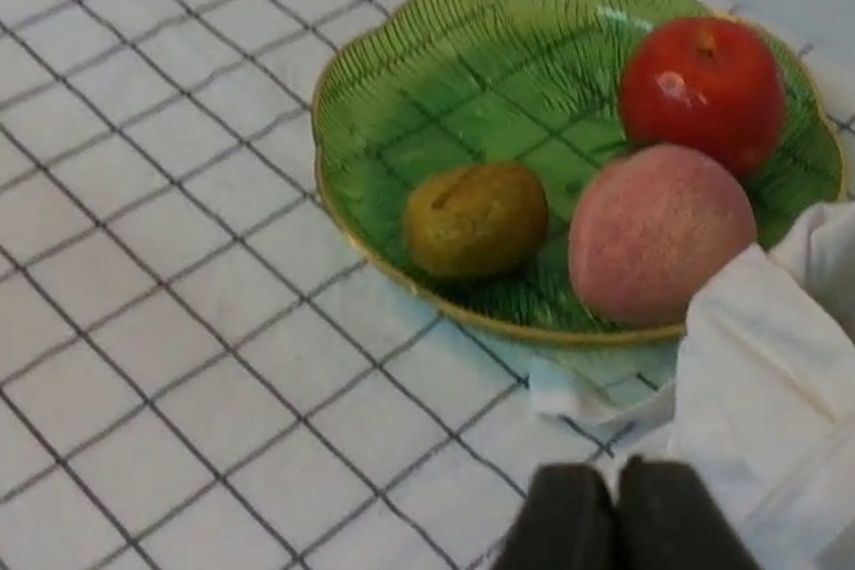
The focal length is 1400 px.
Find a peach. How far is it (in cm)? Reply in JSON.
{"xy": [659, 229], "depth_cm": 56.8}
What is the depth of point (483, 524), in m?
0.543
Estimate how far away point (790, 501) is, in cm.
43.4
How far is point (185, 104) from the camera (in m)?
0.704
